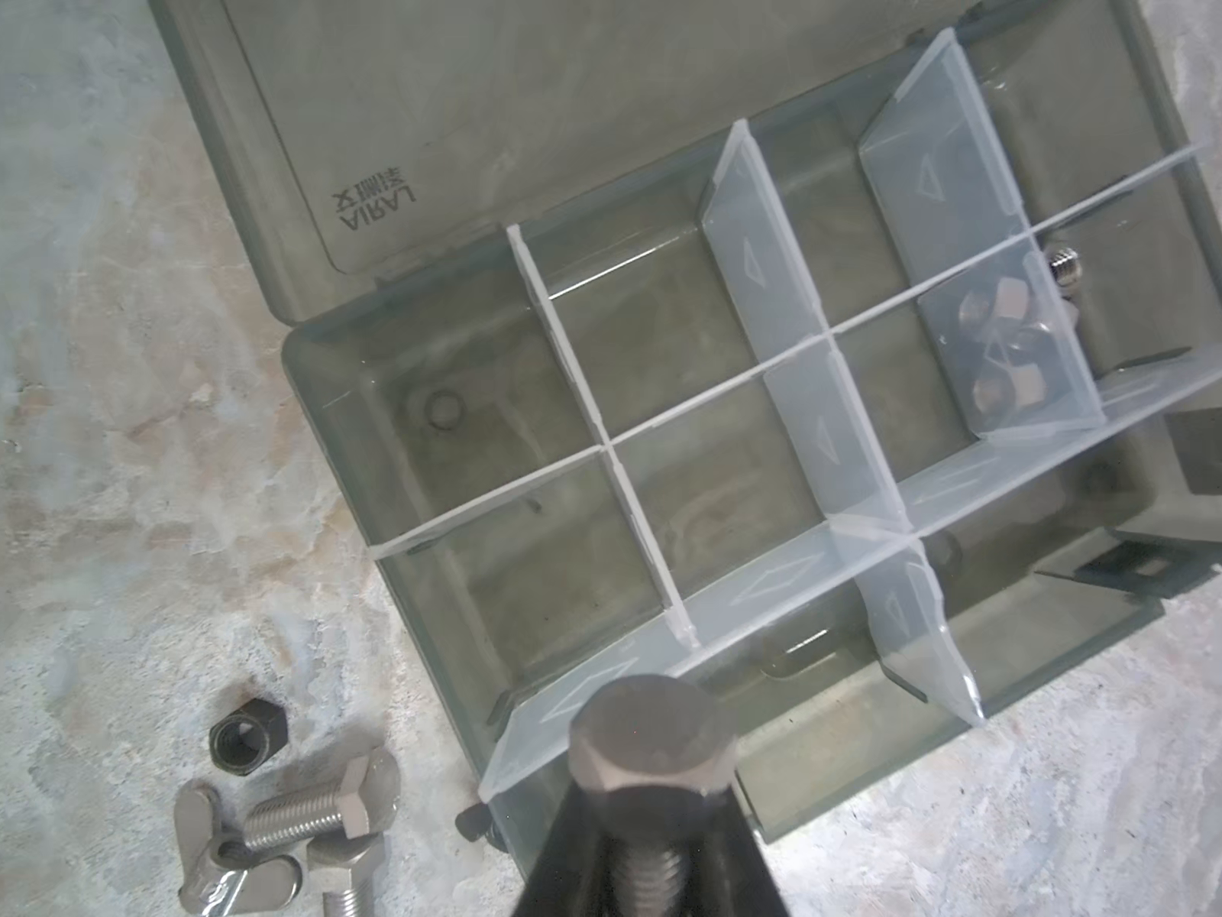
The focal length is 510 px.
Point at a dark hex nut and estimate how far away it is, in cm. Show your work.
Pixel: (249, 737)
Edge pixels: (231, 713), (266, 759)
Span in the image = sqrt((266 - 231)^2 + (759 - 713)^2) = 58 px
Actual span ≈ 2.0 cm
Distance = focal length * actual span / span in the image = 510 * 2.0 / 58 = 17.6 cm
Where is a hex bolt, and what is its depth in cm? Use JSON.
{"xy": [351, 804], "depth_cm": 18.4}
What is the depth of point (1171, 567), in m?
0.19
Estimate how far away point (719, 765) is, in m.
0.07
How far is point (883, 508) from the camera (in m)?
0.17
